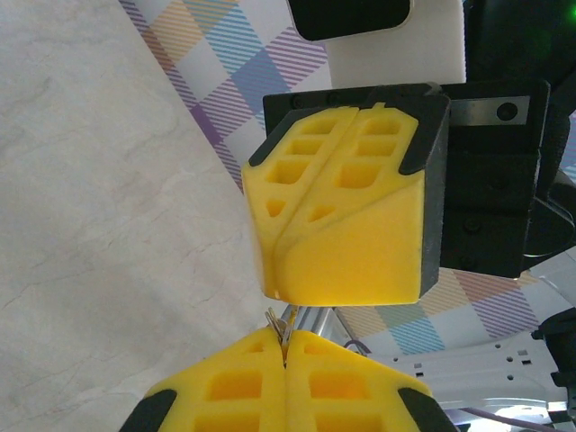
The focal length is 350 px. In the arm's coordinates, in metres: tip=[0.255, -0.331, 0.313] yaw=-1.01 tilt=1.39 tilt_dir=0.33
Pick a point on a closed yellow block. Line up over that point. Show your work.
Closed yellow block: pixel (347, 207)
Spot straight below the gripper: (285, 350)
Error right in the picture: about -0.021 m, after correcting for the viewing angle (in raw pixels, the point is right of the landing spot)
Error up in the picture: about 0.013 m
Picture right, in the arm's axes = (cos(yaw), sin(yaw)) = (cos(-1.01), sin(-1.01)) = (0.532, -0.847)
Picture up, in the arm's axes = (-sin(yaw), cos(yaw)) = (0.847, 0.532)
Move = error right * picture right + error up * picture up = -0.021 * (0.532, -0.847) + 0.013 * (0.847, 0.532) = (0.000, 0.025) m
Target = tip + move = (0.255, -0.331) + (0.000, 0.025) = (0.255, -0.306) m
Length of the move = sqrt(0.000^2 + 0.025^2) = 0.025 m
Lined up before moving (within 0.02 m)? 0.025 >= 0.02, so no
